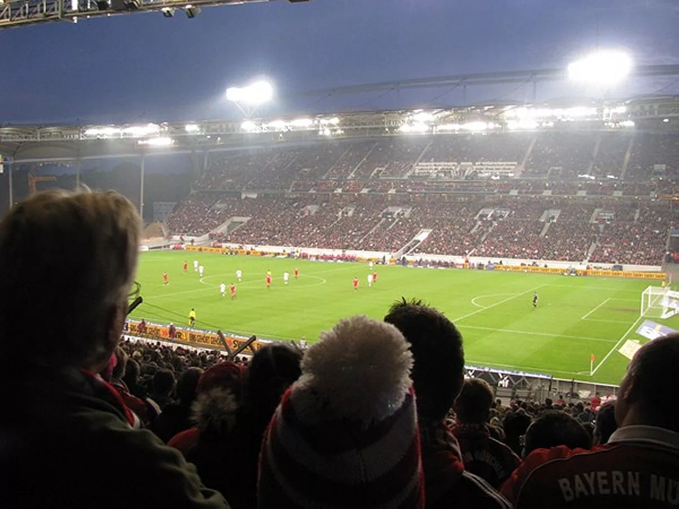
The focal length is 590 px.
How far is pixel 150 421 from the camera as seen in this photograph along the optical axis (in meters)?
4.67

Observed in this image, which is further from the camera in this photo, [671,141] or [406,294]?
[671,141]

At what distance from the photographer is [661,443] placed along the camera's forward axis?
234cm

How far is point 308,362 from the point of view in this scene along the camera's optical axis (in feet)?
5.76

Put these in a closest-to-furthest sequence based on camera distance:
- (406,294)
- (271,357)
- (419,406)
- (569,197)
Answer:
(419,406)
(271,357)
(406,294)
(569,197)

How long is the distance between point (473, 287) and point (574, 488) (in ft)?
134

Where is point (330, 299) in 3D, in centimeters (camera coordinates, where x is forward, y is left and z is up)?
(3691, 55, -283)

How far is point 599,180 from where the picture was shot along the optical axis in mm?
65938

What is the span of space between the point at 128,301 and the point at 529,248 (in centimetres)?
5878

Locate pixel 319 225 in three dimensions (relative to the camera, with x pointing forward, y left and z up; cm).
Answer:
(7319, 244, 357)

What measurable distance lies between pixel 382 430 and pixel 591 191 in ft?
228

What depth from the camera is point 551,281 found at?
4609cm

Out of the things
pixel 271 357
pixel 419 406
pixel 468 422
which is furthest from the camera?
pixel 468 422

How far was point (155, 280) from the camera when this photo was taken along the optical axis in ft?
146

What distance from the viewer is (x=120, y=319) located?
1847mm

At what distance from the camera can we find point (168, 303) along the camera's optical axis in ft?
117

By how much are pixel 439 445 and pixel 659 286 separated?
47.2 m

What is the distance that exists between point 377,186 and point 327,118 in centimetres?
2181

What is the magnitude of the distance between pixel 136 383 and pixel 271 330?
20508mm

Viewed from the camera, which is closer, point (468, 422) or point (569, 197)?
point (468, 422)

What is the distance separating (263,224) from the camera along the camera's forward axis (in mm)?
76688

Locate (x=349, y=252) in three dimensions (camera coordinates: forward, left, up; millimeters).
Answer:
(63656, -1137, 215)
